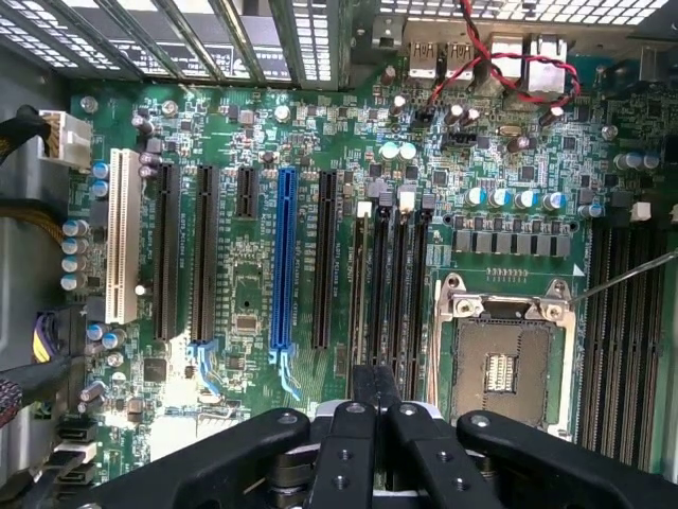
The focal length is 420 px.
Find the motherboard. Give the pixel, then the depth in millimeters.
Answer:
[254, 139], 210 millimeters

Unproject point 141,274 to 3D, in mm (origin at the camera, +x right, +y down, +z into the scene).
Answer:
(-99, 7, 210)

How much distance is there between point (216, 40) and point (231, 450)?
0.632 ft

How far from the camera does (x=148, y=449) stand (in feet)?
0.702

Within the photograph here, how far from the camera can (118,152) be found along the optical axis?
0.194 meters

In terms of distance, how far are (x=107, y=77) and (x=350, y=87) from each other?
0.121 m

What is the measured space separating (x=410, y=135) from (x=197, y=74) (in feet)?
0.356

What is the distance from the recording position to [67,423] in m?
0.209

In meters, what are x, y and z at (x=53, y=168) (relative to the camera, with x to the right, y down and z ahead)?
(-0.139, -0.045, 0.201)

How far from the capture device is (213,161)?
0.210m

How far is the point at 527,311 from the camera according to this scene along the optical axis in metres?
0.213

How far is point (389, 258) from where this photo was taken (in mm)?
211

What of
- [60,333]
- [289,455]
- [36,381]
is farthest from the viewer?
[60,333]

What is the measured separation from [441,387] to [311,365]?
67 mm

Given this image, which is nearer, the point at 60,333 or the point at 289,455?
the point at 289,455

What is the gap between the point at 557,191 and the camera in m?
0.212

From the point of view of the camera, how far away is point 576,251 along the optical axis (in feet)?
0.700

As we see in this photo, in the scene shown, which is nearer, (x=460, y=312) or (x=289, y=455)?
(x=289, y=455)
